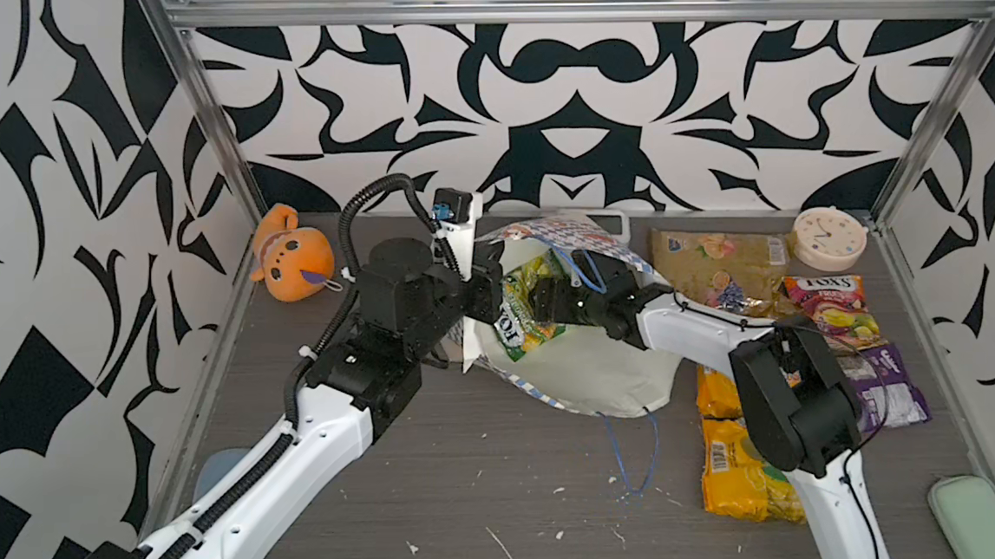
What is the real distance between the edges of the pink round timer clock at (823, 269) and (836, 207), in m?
0.134
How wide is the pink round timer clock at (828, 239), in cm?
12.9
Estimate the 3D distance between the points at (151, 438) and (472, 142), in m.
0.677
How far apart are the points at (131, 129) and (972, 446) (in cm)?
130.1
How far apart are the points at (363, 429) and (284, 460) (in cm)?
7.5
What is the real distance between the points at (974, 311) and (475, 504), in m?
0.818
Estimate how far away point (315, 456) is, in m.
0.511
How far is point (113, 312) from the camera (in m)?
0.876
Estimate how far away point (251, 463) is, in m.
0.482
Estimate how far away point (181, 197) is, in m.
1.044
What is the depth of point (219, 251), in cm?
114.0
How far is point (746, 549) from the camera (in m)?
0.849
